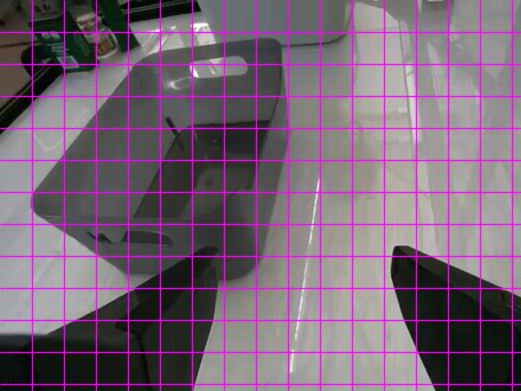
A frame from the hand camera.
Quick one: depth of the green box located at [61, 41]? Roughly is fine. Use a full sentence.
The photo places the green box located at [61, 41] at a depth of 51 centimeters.
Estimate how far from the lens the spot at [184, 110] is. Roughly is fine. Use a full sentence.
The range from the camera to the spot at [184, 110] is 36 centimeters.
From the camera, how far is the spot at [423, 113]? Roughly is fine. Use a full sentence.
The spot at [423, 113] has a depth from the camera of 32 centimeters.
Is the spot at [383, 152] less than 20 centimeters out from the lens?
no
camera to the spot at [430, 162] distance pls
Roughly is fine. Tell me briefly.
The depth at the spot at [430, 162] is 28 centimeters.
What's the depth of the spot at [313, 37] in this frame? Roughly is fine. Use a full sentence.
The spot at [313, 37] has a depth from the camera of 44 centimeters.
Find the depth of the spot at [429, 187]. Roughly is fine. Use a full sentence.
From the viewpoint of this photo, the spot at [429, 187] is 26 centimeters away.
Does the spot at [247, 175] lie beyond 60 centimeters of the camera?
no
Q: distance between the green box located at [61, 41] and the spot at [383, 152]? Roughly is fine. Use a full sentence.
The green box located at [61, 41] and the spot at [383, 152] sit about 48 centimeters from each other.
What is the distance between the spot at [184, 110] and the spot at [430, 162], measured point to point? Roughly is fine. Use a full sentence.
The vector from the spot at [184, 110] to the spot at [430, 162] has a length of 24 centimeters.
